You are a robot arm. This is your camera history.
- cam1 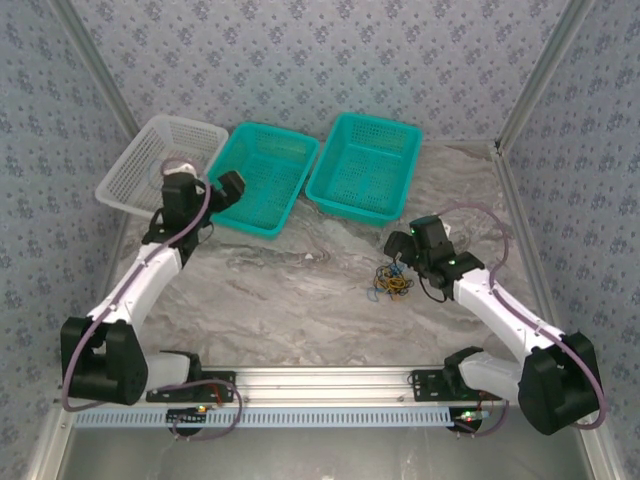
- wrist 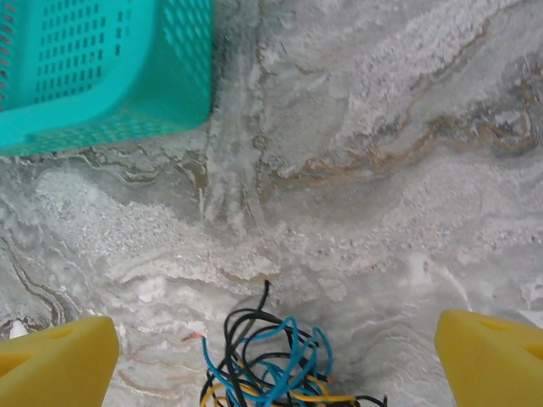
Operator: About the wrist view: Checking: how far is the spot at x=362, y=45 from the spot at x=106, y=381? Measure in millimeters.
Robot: 210
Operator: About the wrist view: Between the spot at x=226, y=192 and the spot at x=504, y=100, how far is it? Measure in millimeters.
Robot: 166
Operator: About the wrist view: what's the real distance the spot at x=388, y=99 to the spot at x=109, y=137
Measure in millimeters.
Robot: 183
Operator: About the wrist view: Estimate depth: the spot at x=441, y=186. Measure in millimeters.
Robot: 176
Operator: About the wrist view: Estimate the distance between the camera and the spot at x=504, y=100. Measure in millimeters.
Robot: 172
